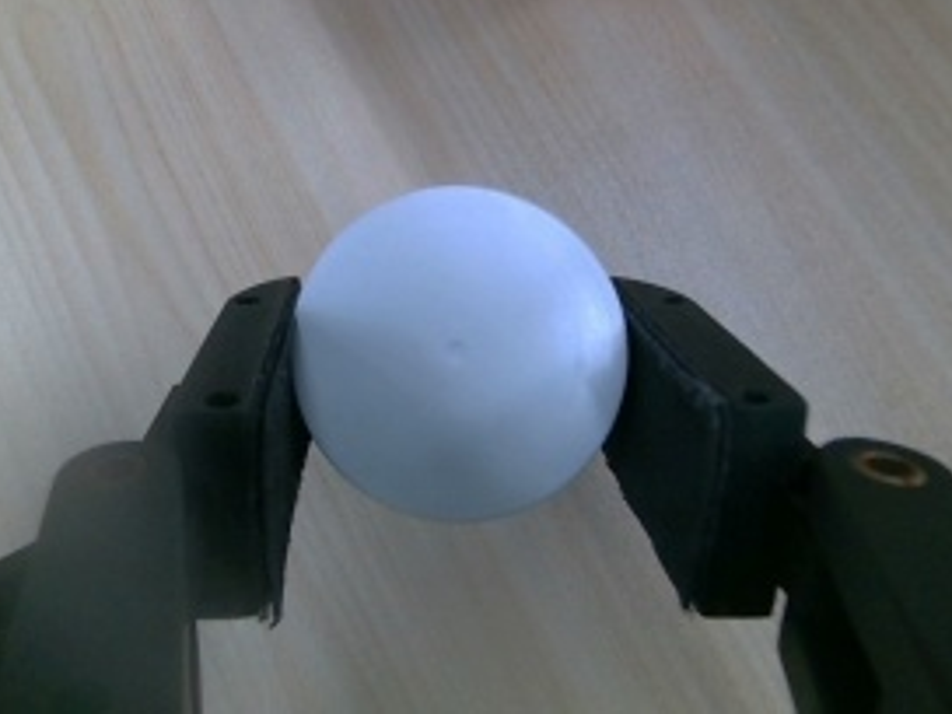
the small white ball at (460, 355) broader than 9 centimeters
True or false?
False.
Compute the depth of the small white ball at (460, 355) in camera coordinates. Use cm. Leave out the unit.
8.7
